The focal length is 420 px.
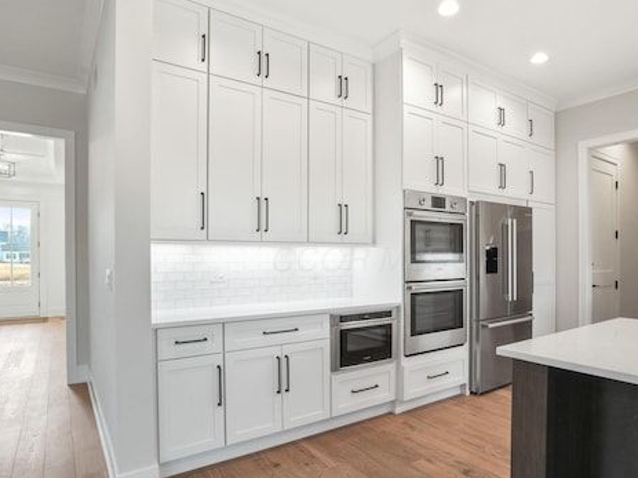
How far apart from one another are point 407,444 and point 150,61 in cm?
278

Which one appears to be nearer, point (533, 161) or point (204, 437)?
point (204, 437)

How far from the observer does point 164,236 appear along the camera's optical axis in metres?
2.76

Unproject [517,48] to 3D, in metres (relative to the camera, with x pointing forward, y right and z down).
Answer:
(3.58, 1.72, -1.64)

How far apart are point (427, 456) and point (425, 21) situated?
10.2ft

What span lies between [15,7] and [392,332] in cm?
363

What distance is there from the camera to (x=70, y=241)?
462 centimetres

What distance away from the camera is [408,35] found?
11.2 feet

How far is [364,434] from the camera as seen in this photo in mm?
2966

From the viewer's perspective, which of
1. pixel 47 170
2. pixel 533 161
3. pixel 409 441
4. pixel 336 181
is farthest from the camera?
pixel 47 170

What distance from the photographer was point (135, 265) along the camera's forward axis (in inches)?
90.3

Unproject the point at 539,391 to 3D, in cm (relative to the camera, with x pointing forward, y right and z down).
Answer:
(154, 86, 59)

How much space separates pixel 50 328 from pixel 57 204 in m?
2.81

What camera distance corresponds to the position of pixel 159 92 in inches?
109

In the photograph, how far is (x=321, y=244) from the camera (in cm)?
337

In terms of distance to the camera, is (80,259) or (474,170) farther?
(80,259)

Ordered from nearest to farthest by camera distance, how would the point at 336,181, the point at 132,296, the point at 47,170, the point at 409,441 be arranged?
1. the point at 132,296
2. the point at 409,441
3. the point at 336,181
4. the point at 47,170

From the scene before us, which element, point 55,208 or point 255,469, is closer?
point 255,469

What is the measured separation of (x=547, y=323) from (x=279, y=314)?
129 inches

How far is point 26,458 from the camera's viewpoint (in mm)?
2841

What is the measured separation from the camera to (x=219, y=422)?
2570 millimetres

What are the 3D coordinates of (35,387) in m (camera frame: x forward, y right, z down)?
(4.39, -2.76, 1.47)

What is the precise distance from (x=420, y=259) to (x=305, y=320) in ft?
3.73
